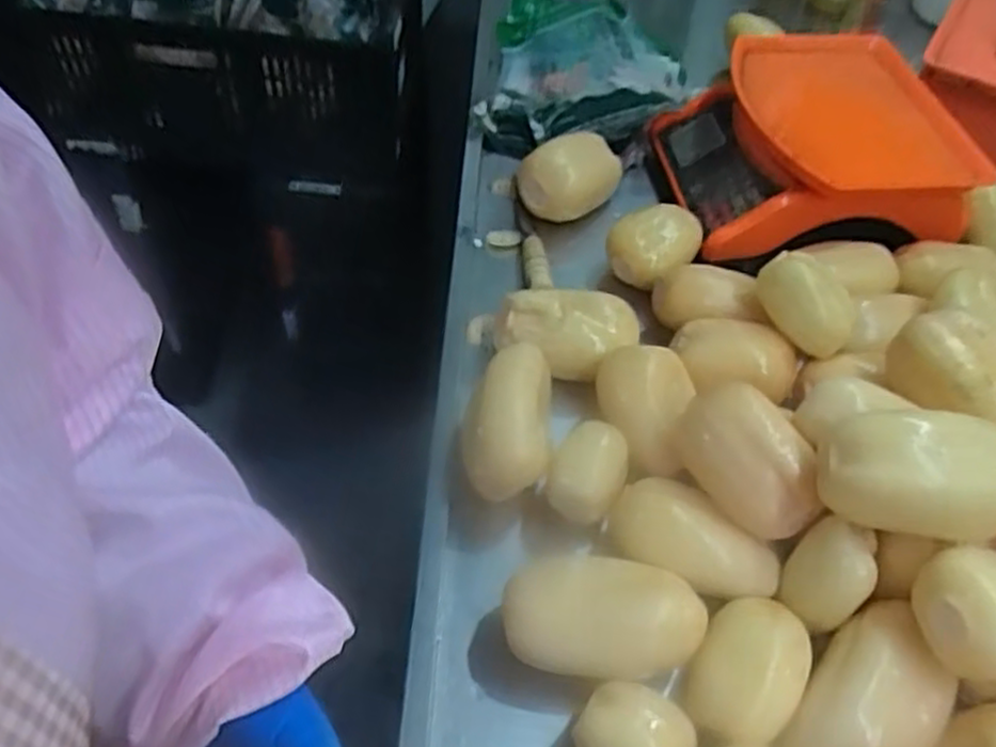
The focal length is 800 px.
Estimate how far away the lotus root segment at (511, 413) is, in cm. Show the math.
Edge pixels: (507, 346), (504, 502)
Physical size ~ 12.9 cm
Apparent size = sqrt((507 - 504)**2 + (502 - 346)**2) = 156 px
Depth = focal length * physical size / apparent size = 800 * 12.9 / 156 = 66.2 cm
